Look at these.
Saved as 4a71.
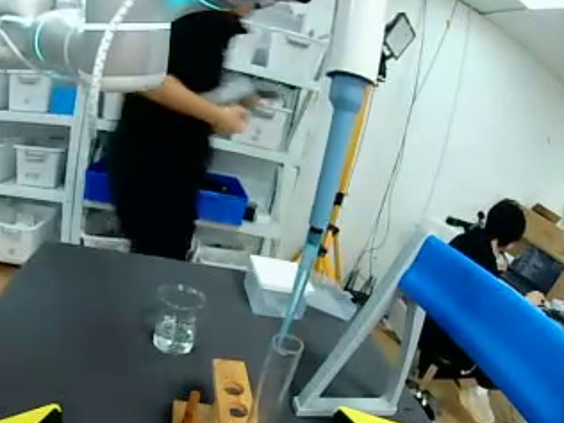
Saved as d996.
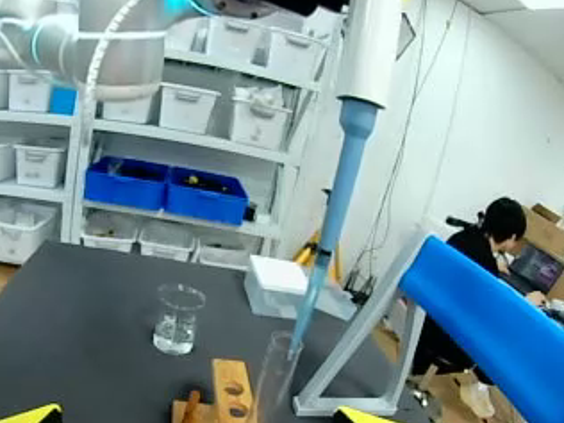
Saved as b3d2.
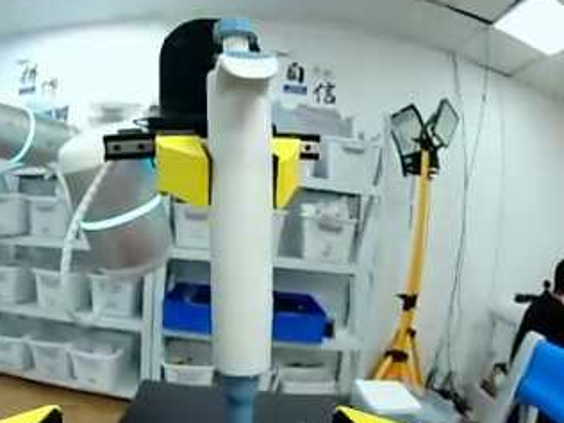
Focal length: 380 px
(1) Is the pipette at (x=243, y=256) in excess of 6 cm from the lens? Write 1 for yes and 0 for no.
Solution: 1
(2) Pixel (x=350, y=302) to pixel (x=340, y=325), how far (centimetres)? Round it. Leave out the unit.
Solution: 20
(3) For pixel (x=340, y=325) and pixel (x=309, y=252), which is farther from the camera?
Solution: pixel (x=340, y=325)
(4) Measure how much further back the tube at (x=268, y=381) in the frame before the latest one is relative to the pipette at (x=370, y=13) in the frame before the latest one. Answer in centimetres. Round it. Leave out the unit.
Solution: 6
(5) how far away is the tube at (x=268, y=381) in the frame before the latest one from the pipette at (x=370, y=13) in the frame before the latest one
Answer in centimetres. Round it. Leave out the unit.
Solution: 22
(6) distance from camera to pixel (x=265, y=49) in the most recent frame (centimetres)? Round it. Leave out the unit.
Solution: 250
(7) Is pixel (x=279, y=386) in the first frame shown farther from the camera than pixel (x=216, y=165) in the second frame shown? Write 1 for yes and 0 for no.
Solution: 0
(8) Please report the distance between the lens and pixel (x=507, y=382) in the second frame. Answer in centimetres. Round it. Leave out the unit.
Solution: 24
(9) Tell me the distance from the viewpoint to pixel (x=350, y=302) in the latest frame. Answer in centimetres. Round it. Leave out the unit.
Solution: 237
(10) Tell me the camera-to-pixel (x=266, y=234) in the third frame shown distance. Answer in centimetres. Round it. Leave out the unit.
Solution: 14
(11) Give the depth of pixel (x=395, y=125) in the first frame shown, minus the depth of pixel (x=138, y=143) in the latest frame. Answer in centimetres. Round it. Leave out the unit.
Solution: 242
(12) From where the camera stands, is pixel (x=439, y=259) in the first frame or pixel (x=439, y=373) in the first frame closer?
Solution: pixel (x=439, y=259) in the first frame
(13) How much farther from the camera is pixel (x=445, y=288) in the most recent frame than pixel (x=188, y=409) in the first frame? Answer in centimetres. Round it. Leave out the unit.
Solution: 221
